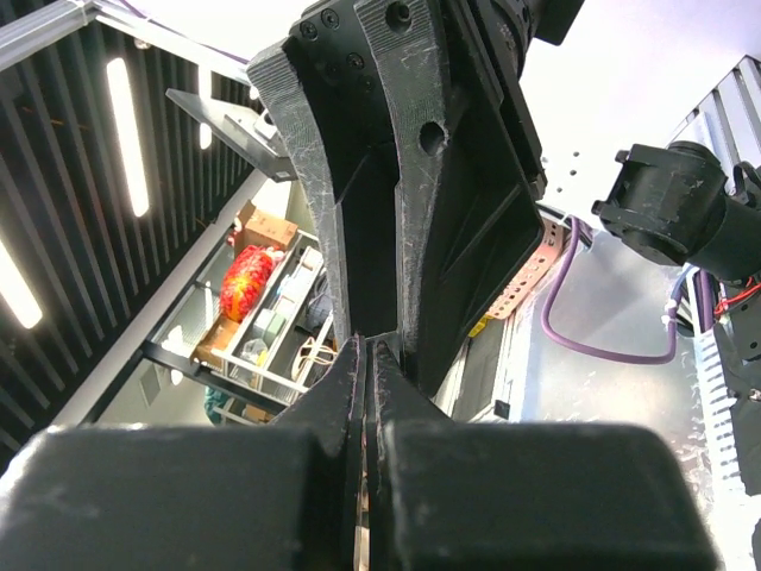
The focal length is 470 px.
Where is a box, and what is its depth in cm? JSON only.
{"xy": [265, 228], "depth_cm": 366.1}
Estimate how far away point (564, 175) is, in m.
0.744
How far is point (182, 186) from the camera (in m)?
3.584
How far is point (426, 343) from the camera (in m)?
0.148
